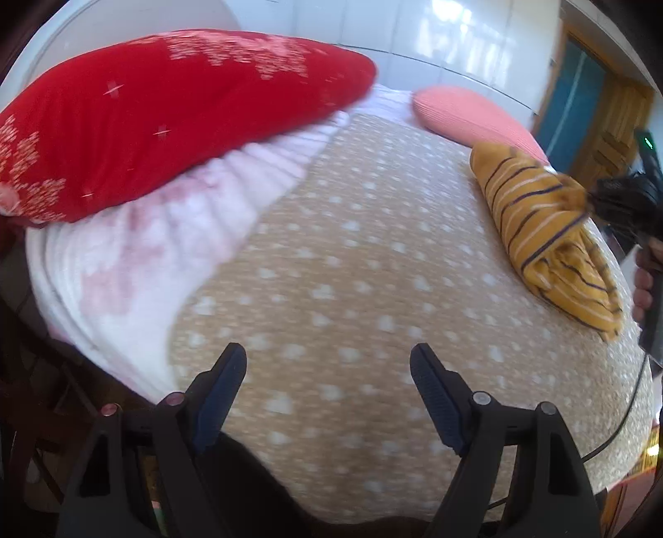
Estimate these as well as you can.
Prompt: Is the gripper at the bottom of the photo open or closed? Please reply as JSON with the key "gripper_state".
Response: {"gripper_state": "open"}

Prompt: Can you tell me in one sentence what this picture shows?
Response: A gripper with two dark fingers is in front of a bed with pillows and a spotted blanket, while another gripper-like device at the right holds a striped yellow cloth.

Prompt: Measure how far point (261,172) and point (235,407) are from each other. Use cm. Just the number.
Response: 29.5

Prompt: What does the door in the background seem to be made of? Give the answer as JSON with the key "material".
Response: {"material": "wood"}

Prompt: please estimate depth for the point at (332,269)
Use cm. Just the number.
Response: 23.0

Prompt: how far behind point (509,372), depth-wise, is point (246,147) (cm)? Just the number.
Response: 18.5

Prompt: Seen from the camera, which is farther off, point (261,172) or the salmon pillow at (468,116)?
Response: salmon pillow at (468,116)

